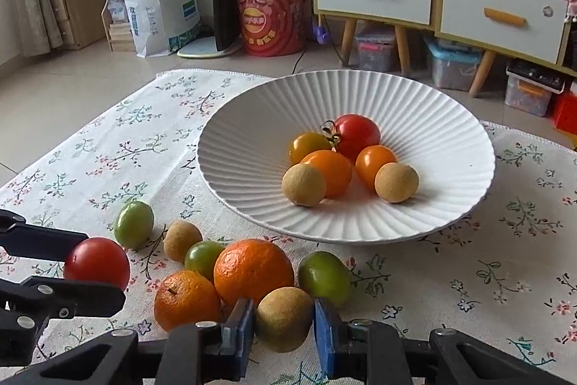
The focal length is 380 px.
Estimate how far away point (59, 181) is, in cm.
31.9
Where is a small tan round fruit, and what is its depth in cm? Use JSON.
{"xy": [283, 319], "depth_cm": 13.2}
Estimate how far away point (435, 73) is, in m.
1.06
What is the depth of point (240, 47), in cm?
137.0
